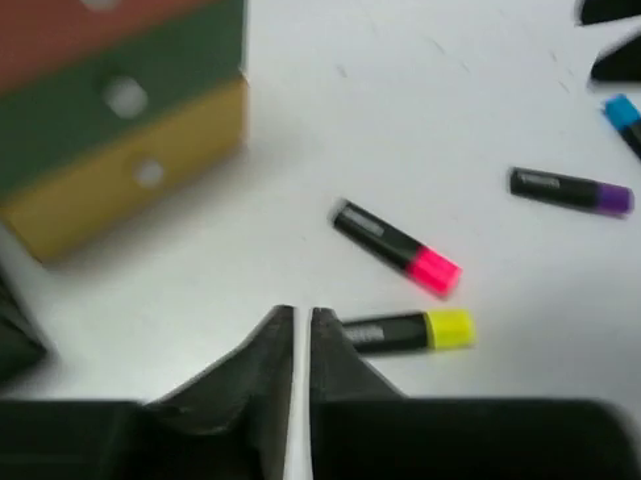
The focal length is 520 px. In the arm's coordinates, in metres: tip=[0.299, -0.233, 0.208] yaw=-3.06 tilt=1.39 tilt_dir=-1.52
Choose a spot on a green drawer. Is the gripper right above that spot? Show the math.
Green drawer: at (5, 144)
Spot straight below the gripper: (258, 439)
Gap right in the picture ≈ -0.146 m
Gap up in the picture ≈ 0.123 m
Picture right, in the arm's axes = (cos(yaw), sin(yaw)) = (cos(-3.06), sin(-3.06)) = (-0.997, -0.082)
Picture up, in the arm's axes = (-sin(yaw), cos(yaw)) = (0.082, -0.997)
Move = gap right × picture right + gap up × picture up = -0.146 × (-0.997, -0.082) + 0.123 × (0.082, -0.997) = (0.156, -0.111) m
Target = tip + move = (0.299, -0.233) + (0.156, -0.111) = (0.455, -0.344) m
Distance to move = √(0.156² + (-0.111)²) = 0.191 m
Lined up (within 0.02 m)? 0.191 ≥ 0.02, so no
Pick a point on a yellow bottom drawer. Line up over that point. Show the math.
Yellow bottom drawer: at (125, 174)
Spot straight below the gripper: (258, 439)
Gap right in the picture ≈ -0.102 m
Gap up in the picture ≈ 0.160 m
Picture right, in the arm's axes = (cos(yaw), sin(yaw)) = (cos(-3.06), sin(-3.06)) = (-0.997, -0.082)
Picture up, in the arm's axes = (-sin(yaw), cos(yaw)) = (0.082, -0.997)
Move = gap right × picture right + gap up × picture up = -0.102 × (-0.997, -0.082) + 0.160 × (0.082, -0.997) = (0.115, -0.151) m
Target = tip + move = (0.299, -0.233) + (0.115, -0.151) = (0.414, -0.384) m
Distance to move = √(0.115² + (-0.151)²) = 0.190 m
Lined up to begin with (within 0.02 m)? 0.190 ≥ 0.02, so no
